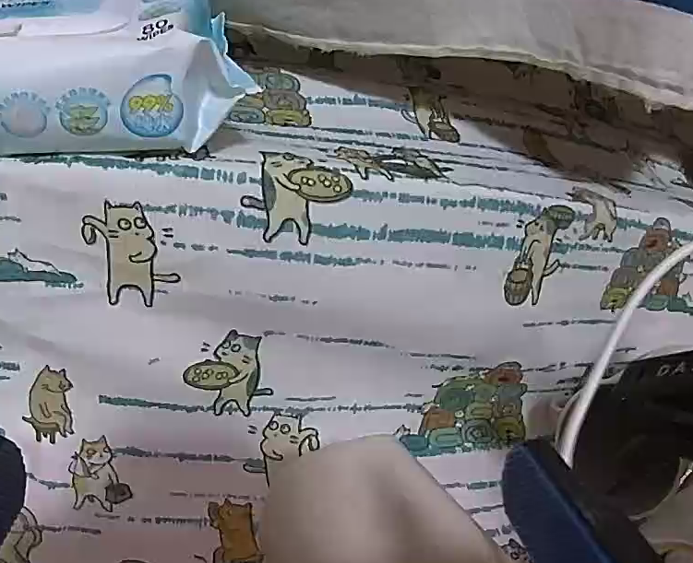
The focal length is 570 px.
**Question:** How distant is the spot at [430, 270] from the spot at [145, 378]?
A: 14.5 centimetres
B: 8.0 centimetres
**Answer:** A

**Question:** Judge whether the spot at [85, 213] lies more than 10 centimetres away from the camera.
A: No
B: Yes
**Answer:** B

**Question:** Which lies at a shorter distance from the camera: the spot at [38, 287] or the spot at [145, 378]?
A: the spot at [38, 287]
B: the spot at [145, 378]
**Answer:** A

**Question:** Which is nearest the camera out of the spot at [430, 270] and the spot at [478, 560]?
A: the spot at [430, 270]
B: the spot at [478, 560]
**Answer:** B

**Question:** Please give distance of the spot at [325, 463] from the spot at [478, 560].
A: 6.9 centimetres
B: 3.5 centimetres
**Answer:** A

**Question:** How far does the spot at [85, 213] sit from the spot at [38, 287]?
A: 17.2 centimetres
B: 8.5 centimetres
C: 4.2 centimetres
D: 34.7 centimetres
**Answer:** C

